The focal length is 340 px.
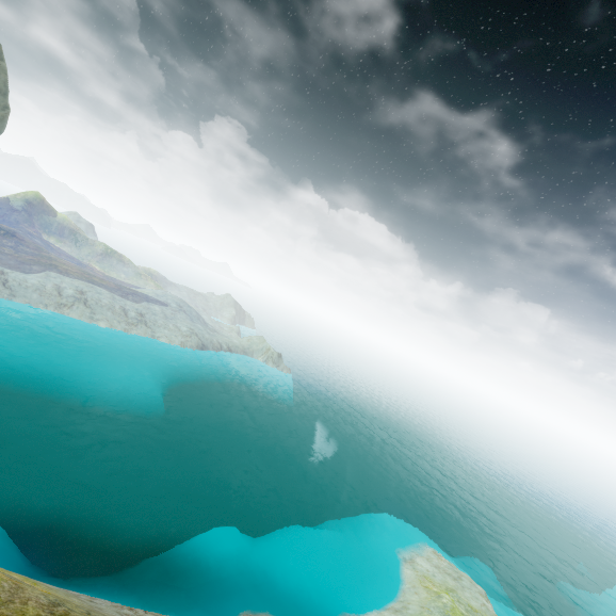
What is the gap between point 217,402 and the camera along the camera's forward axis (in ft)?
180

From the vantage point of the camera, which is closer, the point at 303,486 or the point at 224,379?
the point at 303,486

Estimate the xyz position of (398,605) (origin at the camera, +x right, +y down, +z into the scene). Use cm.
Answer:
(496, 1640, 1841)

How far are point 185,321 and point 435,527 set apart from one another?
5101cm

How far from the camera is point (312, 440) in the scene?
205 ft

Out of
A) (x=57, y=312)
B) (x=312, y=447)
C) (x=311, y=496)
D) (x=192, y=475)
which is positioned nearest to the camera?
(x=192, y=475)

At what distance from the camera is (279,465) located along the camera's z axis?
48.4 m

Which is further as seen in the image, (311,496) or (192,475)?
(311,496)

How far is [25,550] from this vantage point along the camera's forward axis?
77.3ft

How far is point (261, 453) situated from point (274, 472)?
4385 mm

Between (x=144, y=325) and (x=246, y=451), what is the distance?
22.7m

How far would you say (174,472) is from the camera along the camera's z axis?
1410 inches

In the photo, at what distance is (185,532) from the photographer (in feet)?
100

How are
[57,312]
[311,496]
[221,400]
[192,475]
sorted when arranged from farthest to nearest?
[221,400], [311,496], [57,312], [192,475]

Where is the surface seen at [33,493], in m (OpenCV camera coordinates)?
(-22.11, 15.09, 27.84)

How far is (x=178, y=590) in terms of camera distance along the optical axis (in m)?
16.5

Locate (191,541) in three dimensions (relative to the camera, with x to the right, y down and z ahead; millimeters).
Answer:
(-6617, 13359, 19382)

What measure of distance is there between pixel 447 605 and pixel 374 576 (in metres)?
4.32

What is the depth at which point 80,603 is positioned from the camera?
8572 millimetres

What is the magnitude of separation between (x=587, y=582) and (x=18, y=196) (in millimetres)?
107372

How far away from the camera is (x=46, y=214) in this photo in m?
64.4

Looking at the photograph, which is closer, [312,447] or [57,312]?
[57,312]

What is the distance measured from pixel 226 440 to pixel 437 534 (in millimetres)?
34813
